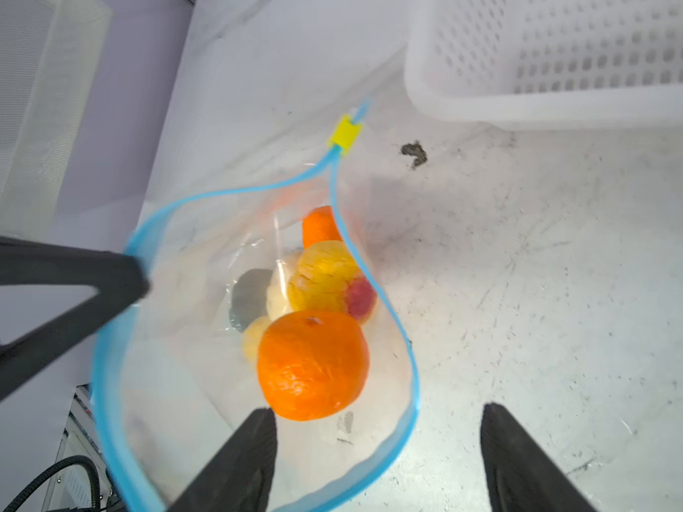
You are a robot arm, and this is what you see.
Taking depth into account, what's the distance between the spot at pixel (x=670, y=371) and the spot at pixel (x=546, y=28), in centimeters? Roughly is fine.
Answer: 25 centimeters
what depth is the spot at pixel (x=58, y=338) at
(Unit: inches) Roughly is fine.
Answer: 5 inches
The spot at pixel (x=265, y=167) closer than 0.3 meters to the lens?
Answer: Nope
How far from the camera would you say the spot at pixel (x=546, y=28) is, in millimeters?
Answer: 247 millimeters
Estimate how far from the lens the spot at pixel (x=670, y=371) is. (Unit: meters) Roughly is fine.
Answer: 0.19 meters
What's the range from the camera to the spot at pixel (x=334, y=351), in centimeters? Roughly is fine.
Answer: 19 centimeters
